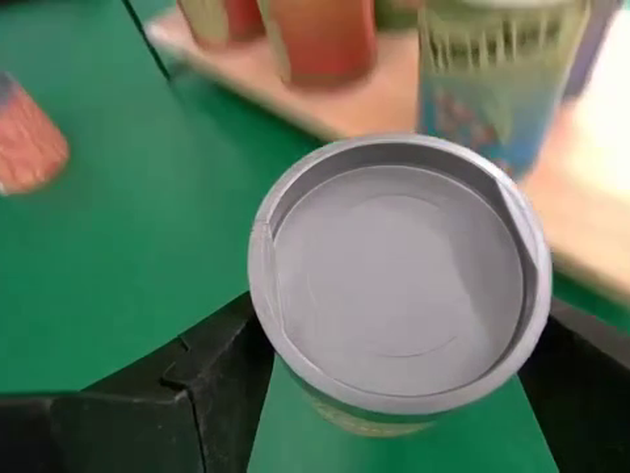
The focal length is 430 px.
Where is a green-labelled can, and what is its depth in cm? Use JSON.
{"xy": [397, 268], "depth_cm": 9.4}
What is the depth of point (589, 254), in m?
0.190
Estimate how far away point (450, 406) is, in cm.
7.4
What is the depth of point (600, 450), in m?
0.072
